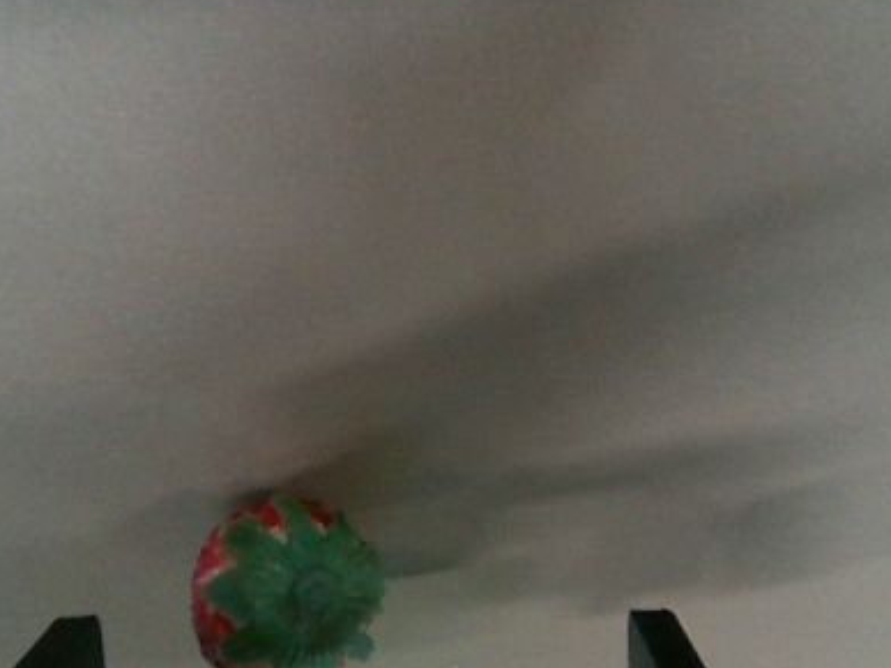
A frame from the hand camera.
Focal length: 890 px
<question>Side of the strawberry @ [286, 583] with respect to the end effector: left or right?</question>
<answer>Left</answer>
